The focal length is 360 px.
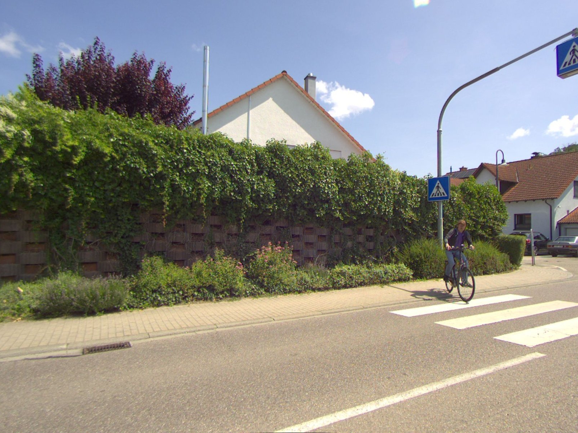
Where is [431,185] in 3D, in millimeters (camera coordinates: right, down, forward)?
(4710, -971, 11618)

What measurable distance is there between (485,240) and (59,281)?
14105mm

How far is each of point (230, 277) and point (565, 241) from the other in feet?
80.3

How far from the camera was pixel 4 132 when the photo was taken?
6082mm

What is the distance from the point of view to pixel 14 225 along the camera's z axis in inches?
269

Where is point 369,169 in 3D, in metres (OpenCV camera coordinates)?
(2.37, -1.33, 10.41)

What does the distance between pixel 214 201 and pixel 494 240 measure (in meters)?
11.5

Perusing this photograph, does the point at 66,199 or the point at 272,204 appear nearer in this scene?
the point at 66,199

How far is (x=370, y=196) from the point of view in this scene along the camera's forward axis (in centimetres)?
1028

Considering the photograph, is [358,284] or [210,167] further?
[358,284]

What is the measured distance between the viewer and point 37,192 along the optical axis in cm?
669

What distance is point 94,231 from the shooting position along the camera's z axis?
743cm

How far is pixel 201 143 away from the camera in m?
7.98

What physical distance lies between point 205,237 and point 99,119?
10.7ft

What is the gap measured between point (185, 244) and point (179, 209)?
0.84 meters

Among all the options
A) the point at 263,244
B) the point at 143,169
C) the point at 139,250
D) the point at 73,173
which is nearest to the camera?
the point at 73,173

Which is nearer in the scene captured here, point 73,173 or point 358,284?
point 73,173

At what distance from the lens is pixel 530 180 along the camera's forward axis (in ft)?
98.3

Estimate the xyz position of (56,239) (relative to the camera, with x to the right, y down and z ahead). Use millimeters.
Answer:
(-4556, 436, 7075)

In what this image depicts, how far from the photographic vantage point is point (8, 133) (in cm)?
610

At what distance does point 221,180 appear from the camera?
26.9 feet

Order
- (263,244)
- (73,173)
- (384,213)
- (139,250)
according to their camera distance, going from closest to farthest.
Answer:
(73,173)
(139,250)
(263,244)
(384,213)

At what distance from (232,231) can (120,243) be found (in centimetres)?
256
